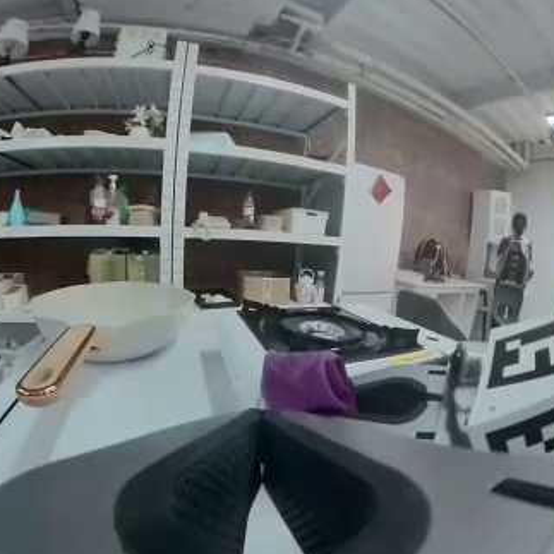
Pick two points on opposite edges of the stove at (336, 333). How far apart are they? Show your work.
True size ≈ 25.9 cm
Endpoints: (244, 321), (421, 345)
Apparent size = √((421 − 244)² + (345 − 321)²) = 179 px
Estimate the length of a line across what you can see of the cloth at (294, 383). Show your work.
True size ≈ 6.9 cm
Endpoints: (263, 383), (350, 383)
Apparent size = 350 − 263 = 87 px
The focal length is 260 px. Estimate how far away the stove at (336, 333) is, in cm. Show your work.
Distance = focal length × true size / apparent size = 260 × 25.9 / 179 = 37.6 cm
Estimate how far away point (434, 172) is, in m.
2.52
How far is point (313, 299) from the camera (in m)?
1.58
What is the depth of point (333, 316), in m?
0.43
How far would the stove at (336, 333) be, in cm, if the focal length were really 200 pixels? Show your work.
Distance = focal length × true size / apparent size = 200 × 25.9 / 179 = 28.9 cm
